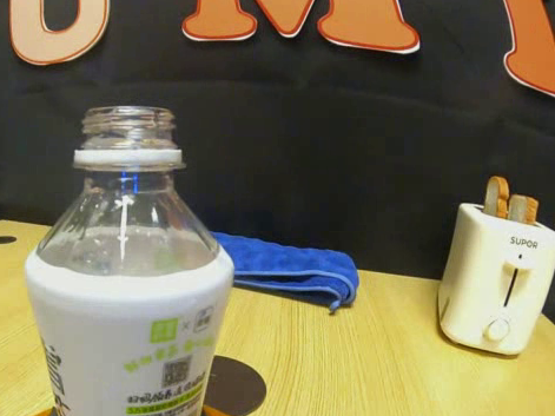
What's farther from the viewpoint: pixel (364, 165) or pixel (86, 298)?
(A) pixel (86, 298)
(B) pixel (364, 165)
B
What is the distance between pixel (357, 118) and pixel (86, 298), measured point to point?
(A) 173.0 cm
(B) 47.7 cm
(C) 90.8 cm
B
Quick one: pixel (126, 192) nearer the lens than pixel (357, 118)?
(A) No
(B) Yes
B
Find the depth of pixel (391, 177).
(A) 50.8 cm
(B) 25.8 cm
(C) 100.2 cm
A
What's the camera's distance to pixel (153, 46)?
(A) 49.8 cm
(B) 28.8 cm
A
